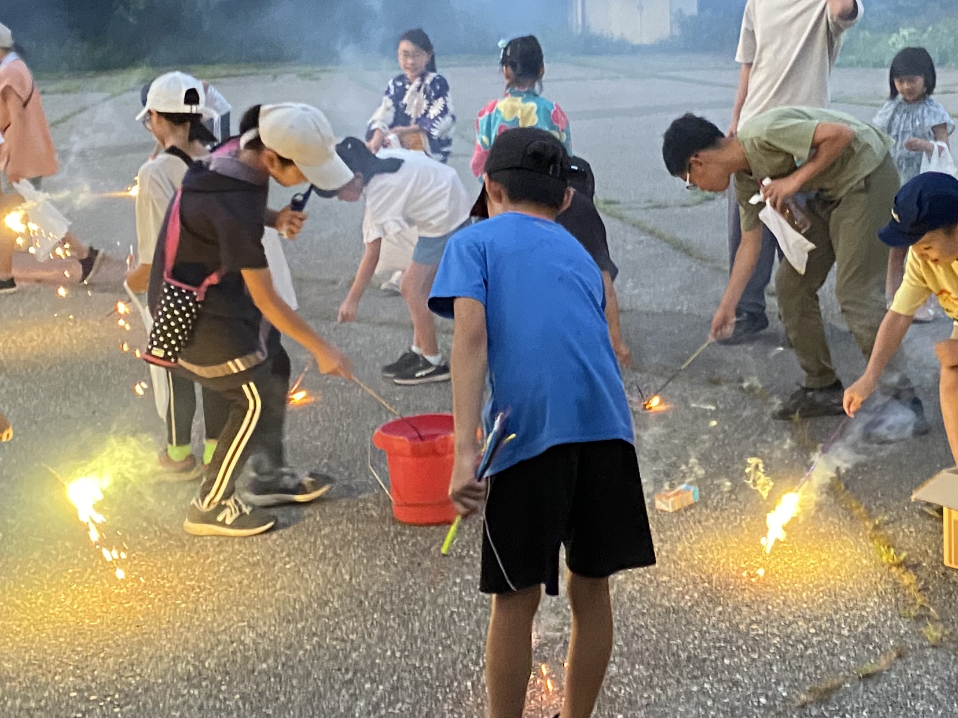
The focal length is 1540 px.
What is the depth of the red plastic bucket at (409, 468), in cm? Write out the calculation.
Endpoints: (415, 415), (415, 523)
Actual size ≈ 36.4 cm
Apparent size = 523 - 415 = 108 px
Distance from the camera = focal length * actual size / apparent size = 1540 * 36.4 / 108 = 519.0 cm
